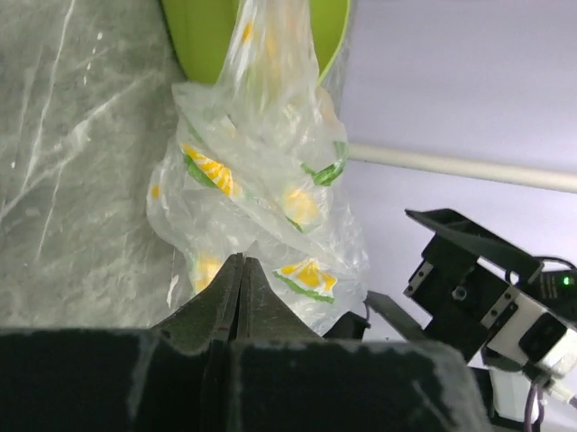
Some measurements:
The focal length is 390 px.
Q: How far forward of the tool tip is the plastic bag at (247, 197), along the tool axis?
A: Close to 11 centimeters.
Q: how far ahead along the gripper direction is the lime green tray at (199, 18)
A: 18 centimeters from the fingertips.
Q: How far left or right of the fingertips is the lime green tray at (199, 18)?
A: That's 4 centimeters left.
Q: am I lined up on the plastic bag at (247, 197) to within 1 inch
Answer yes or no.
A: no
